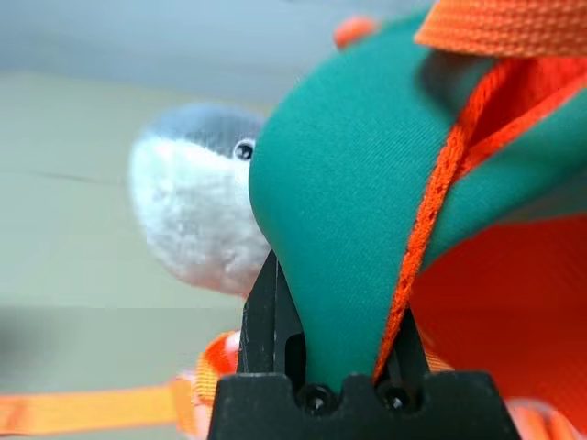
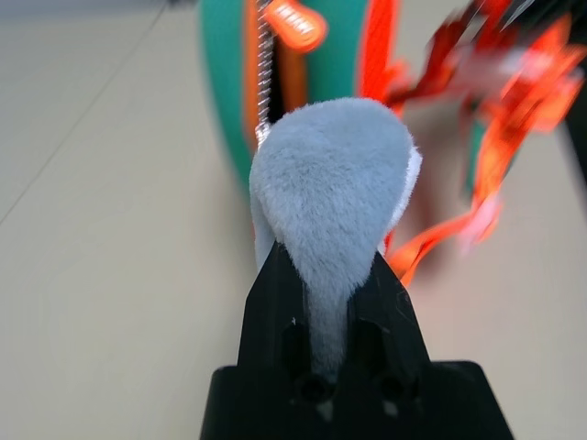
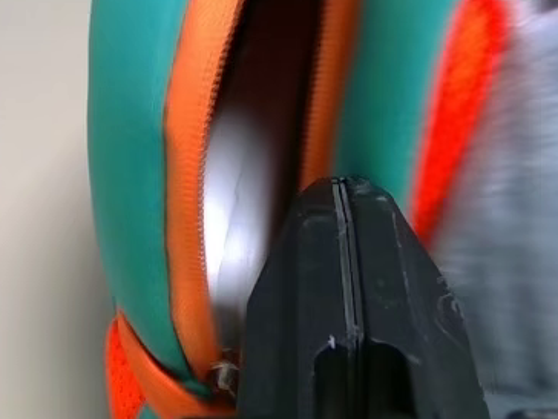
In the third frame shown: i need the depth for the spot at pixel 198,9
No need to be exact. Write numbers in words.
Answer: thirteen centimetres
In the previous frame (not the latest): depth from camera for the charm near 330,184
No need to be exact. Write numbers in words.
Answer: ten centimetres
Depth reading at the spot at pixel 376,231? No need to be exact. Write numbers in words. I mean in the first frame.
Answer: seven centimetres
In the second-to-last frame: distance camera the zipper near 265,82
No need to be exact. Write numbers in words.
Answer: seventeen centimetres
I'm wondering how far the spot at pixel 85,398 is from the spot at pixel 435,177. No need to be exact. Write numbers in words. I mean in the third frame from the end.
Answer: twenty-six centimetres
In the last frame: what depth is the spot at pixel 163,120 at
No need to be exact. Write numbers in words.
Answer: thirteen centimetres
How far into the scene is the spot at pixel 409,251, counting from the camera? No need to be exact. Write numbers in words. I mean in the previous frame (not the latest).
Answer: twenty-four centimetres
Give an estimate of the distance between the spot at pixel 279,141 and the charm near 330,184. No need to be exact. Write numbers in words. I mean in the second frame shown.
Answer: two centimetres
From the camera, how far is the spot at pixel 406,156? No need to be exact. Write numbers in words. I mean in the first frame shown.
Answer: seven centimetres
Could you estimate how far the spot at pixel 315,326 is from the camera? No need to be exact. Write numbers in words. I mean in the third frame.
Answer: eight centimetres
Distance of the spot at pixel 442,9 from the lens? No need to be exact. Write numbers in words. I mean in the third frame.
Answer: twelve centimetres
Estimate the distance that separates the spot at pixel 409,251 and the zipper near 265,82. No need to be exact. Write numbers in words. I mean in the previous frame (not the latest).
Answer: fourteen centimetres
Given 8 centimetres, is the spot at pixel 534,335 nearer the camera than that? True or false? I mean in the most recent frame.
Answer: false
